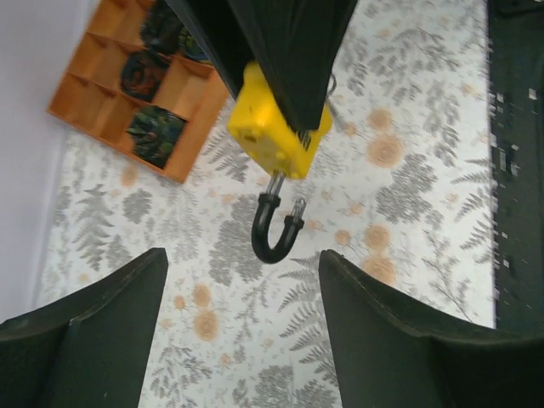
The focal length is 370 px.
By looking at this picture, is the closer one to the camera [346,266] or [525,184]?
[346,266]

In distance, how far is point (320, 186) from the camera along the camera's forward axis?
47.5 cm

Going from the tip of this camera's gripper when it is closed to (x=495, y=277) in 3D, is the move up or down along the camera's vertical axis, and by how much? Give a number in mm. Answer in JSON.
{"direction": "down", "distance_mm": 54}

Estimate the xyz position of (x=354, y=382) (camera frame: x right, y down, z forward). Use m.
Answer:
(0.023, 0.050, 0.102)

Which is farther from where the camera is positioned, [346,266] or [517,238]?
[517,238]

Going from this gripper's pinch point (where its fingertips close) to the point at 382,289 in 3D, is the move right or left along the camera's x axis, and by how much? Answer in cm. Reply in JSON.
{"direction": "right", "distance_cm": 4.2}

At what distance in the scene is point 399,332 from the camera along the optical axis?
7.3cm

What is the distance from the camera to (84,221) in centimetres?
63.1

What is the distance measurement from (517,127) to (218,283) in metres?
0.396

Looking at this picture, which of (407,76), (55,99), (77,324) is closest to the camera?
(77,324)

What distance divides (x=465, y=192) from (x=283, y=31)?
0.346 m

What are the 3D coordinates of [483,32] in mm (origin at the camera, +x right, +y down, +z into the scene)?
(243, -198, 438)

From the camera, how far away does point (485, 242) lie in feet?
1.287

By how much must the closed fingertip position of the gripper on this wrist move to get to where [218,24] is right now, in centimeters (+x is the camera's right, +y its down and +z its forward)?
(-1.1, -9.7, 0.6)

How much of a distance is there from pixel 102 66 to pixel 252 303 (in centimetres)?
50.1

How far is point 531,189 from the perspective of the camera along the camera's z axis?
15.18 inches

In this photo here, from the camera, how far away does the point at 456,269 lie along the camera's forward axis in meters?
0.397

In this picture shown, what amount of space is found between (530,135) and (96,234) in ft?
2.049

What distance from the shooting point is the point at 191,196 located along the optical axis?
550 millimetres

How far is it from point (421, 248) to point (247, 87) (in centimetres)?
32.7

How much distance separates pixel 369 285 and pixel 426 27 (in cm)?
46.4

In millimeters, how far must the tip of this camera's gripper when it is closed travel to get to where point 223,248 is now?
368

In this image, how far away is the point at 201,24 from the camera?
0.493 feet

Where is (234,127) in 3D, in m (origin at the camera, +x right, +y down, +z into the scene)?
(-0.016, -0.032, 0.154)

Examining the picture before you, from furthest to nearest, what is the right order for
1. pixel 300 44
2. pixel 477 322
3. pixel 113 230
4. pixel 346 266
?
pixel 113 230 → pixel 477 322 → pixel 300 44 → pixel 346 266

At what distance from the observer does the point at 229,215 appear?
51.7 cm

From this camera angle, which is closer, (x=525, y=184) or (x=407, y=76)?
(x=525, y=184)
